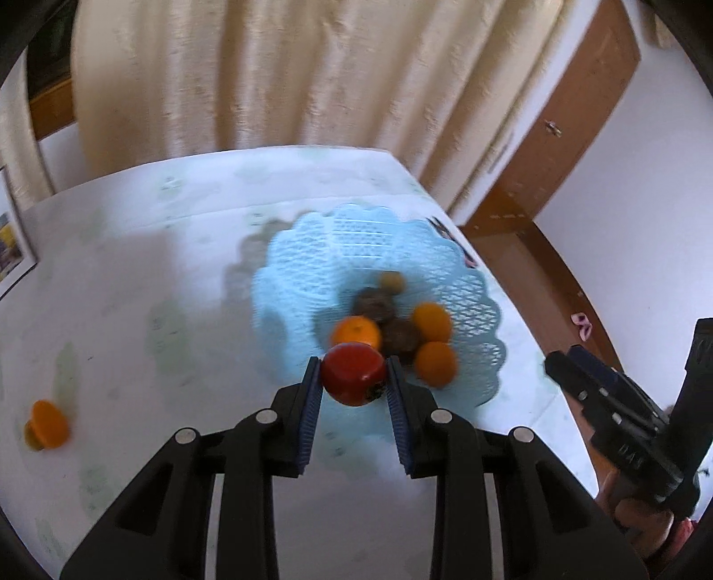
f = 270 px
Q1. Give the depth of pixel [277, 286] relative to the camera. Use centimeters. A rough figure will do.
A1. 21 centimeters

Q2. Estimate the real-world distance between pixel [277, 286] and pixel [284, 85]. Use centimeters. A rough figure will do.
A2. 53 centimeters

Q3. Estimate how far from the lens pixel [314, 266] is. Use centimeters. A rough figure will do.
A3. 25 centimeters

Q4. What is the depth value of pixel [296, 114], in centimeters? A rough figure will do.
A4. 50 centimeters

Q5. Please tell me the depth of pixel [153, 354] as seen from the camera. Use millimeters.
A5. 179 millimeters

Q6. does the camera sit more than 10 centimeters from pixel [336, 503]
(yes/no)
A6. yes

